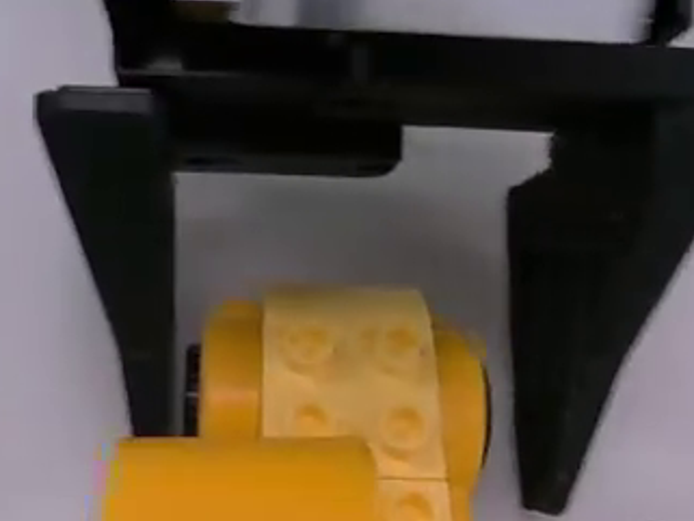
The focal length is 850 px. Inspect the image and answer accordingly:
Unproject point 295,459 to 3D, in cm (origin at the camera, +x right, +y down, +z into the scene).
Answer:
(-0.6, 2.4, 10.0)

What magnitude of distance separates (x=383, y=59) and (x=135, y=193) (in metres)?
0.046

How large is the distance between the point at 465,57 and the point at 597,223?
0.042 meters

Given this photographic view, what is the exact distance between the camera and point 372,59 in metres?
0.142

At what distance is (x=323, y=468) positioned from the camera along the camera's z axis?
9.9cm

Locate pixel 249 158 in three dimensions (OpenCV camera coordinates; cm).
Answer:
(-2.1, -2.1, 17.9)

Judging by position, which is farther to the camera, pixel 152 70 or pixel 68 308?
pixel 68 308

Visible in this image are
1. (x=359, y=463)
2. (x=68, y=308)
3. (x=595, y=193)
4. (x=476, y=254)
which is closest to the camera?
(x=359, y=463)

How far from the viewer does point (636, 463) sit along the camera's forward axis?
197 millimetres

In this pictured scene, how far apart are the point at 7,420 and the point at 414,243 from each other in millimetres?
110

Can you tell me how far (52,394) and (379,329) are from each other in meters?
0.078

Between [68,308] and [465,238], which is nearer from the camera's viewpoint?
[68,308]

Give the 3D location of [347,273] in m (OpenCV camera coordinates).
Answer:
(0.000, 0.004, 0.217)

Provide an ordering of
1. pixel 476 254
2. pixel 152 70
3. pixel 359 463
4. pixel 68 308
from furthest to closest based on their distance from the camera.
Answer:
pixel 476 254 > pixel 68 308 > pixel 152 70 > pixel 359 463

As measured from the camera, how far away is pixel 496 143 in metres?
0.251

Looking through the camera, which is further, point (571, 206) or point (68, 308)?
point (68, 308)

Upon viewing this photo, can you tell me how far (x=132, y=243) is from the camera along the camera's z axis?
14.2 cm

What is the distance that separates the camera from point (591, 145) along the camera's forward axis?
0.561ft

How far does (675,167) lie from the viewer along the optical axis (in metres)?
0.152

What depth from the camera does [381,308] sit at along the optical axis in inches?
6.46

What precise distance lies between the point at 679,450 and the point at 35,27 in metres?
0.210

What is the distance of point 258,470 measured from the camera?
0.320 ft
